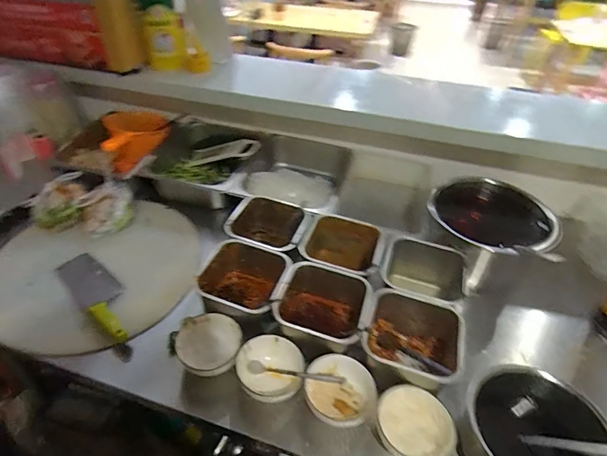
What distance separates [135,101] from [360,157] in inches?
29.42

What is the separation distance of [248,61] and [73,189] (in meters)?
0.73

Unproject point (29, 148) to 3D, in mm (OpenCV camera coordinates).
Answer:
(-831, -242, 1143)

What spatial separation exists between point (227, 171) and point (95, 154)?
381mm

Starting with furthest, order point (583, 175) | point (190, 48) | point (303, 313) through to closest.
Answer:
1. point (190, 48)
2. point (583, 175)
3. point (303, 313)

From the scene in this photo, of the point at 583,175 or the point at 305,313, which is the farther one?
the point at 583,175

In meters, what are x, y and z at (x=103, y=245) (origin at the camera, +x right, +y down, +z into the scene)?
(-0.478, 0.042, 0.913)

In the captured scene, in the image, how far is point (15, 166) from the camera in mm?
1179

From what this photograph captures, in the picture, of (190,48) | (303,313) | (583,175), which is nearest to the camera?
(303,313)

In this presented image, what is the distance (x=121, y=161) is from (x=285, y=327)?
2.548 feet

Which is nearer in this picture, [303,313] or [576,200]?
[303,313]

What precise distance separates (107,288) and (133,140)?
44.4cm

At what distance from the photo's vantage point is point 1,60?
113.4cm

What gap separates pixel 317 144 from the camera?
1199 millimetres

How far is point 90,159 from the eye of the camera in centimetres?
112.1

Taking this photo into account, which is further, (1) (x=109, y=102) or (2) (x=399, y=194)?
(1) (x=109, y=102)

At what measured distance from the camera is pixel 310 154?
1224 mm

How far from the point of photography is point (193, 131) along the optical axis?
48.36 inches

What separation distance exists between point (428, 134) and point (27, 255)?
3.485 ft

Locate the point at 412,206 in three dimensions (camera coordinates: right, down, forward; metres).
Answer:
(0.309, -0.061, 1.142)

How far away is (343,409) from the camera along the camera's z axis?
664 millimetres

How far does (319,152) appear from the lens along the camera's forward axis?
47.83 inches

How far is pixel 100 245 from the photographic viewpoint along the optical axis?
91.3 centimetres
